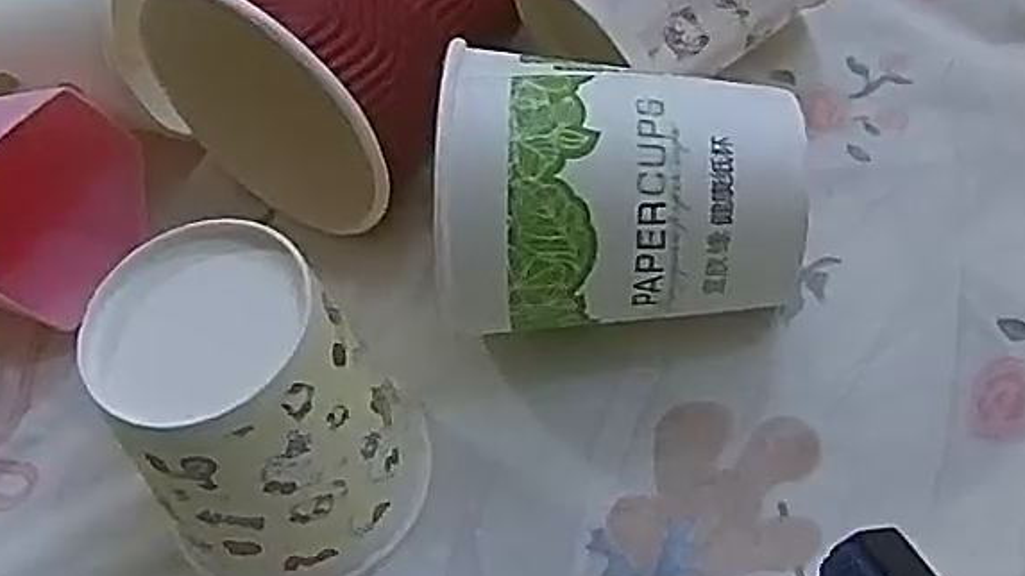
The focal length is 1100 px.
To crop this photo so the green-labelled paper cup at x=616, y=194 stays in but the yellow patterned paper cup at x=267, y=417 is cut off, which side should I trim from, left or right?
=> left
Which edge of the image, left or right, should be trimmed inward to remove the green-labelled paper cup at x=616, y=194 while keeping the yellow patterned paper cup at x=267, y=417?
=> right
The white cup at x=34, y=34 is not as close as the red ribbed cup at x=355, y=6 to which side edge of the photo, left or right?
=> right
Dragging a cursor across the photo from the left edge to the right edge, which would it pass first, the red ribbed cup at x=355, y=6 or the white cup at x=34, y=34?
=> the white cup
